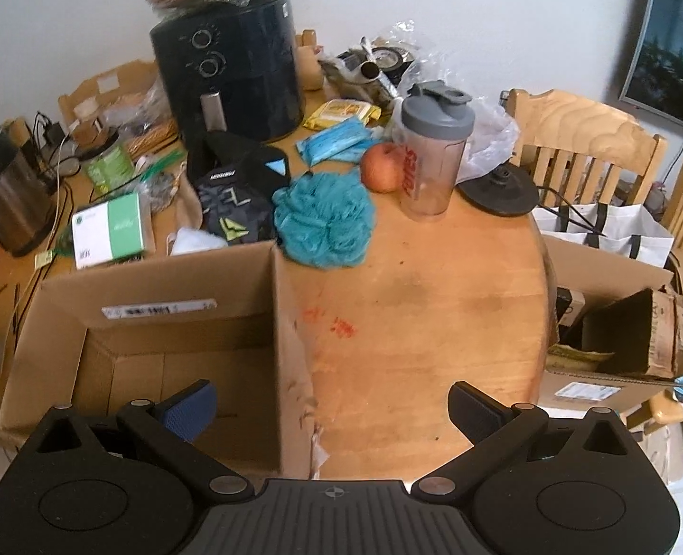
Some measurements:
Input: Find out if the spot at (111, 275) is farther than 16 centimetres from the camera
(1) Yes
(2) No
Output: 1
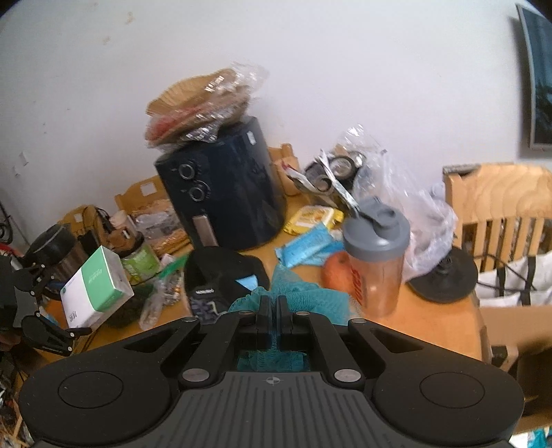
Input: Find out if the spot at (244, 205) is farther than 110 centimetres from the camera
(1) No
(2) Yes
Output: 1
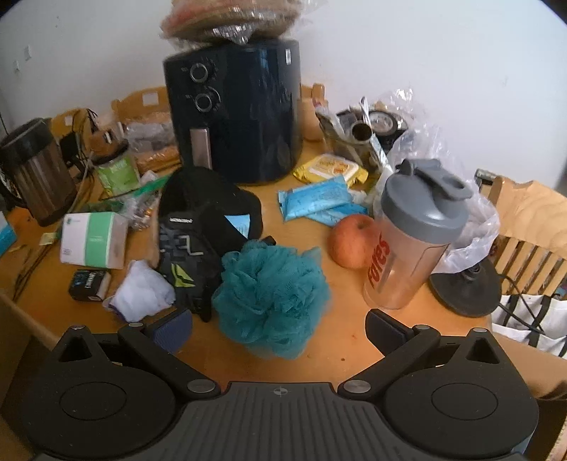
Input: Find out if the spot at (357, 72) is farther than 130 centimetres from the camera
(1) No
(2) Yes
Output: 1
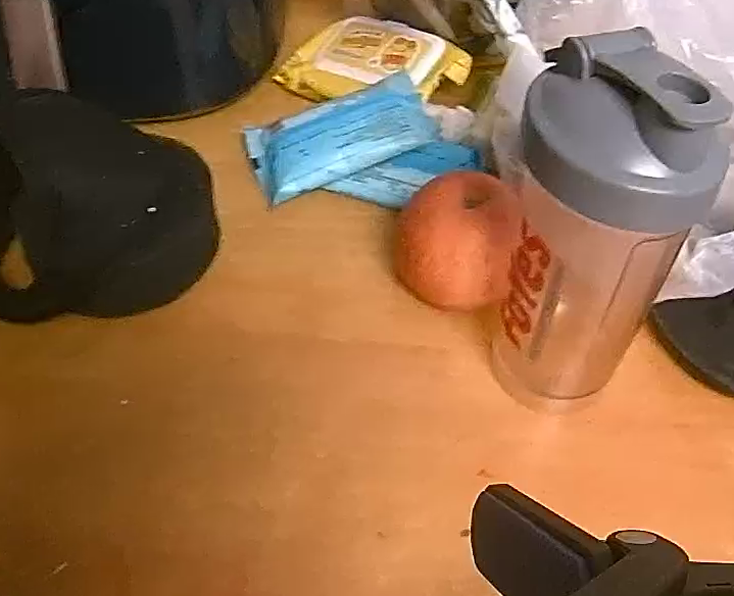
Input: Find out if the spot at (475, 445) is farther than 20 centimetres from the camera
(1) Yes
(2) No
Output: 1
